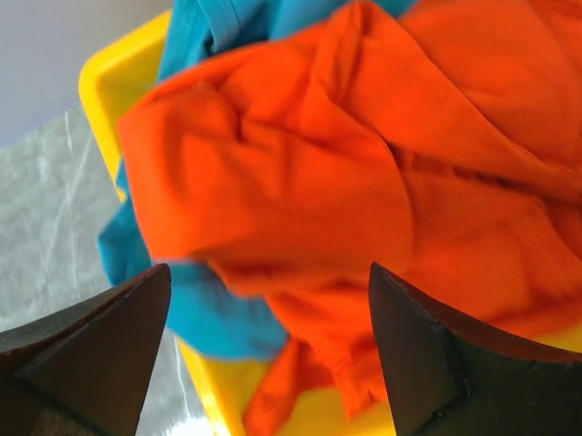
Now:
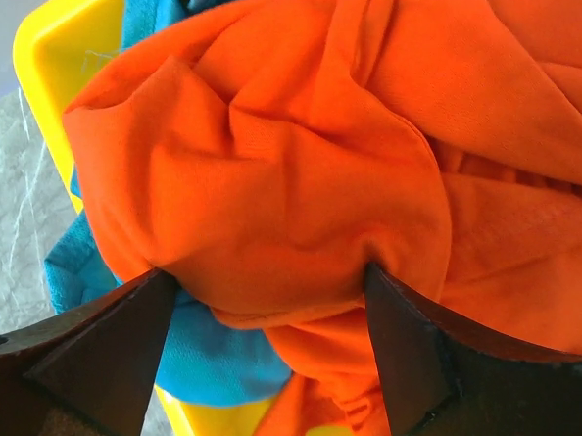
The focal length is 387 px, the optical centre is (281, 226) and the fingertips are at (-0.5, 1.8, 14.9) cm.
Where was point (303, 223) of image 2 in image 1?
[297, 203]
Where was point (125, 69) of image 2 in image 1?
[165, 92]
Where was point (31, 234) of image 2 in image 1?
[68, 233]
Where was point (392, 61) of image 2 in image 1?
[358, 88]
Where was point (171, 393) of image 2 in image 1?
[194, 344]
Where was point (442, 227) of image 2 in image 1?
[400, 208]
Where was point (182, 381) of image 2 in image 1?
[202, 338]
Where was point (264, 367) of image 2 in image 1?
[265, 329]
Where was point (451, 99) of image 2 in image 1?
[402, 115]
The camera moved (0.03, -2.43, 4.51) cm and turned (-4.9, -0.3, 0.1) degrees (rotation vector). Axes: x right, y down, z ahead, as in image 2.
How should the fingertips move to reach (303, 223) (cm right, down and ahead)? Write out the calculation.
Same point in image 1: (297, 203)
Lens distortion: small
Corrected for the turn = (297, 203) rotated by (4.9, 0.3, -0.1) degrees = (299, 169)
Parallax in y = 169 - 223 = -54 px
Pixels from centre = 169 - 226 = -57 px
Depth = (focal length * move down - pixels from centre * move ahead) / parallax = (387 * (-2.43) - (-57) * 4.51) / (-54) = (-940.41 - (-257.07)) / (-54) = -683.34 / (-54) = 12.7 cm
Right of the camera = (x - centre x) * depth / focal length = (303 - 281) * 12.7 / 387 = 0.7 cm
Down from the camera = (y - centre y) * depth / focal length = (223 - 226) * 12.7 / 387 = -0.1 cm
Offset = (right, down, depth) - fingertips = (0.7, -0.1, 12.7) - (-0.5, 1.8, 14.9) = (1.2, -1.9, -2.2) cm
Between the fingers? no
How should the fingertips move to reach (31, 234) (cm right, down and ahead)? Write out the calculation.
Same point in image 1: (68, 233)
Lens distortion: small
Corrected for the turn = (68, 233) rotated by (4.9, 0.3, -0.1) degrees = (70, 200)
Parallax in x = 70 - 31 = 39 px
Pixels from centre = 70 - 281 = -211 px
Depth = (focal length * move right - pixels from centre * move ahead) / parallax = (387 * 0.03 - (-211) * 4.51) / 39 = (11.61 - (-951.61)) / 39 = 963.22 / 39 = 24.7 cm
Right of the camera = (x - centre x) * depth / focal length = (31 - 281) * 24.7 / 387 = -16.0 cm
Down from the camera = (y - centre y) * depth / focal length = (234 - 226) * 24.7 / 387 = 0.5 cm
Offset = (right, down, depth) - fingertips = (-16.0, 0.5, 24.7) - (-0.5, 1.8, 14.9) = (-15.5, -1.3, 9.8) cm
Between the fingers? no
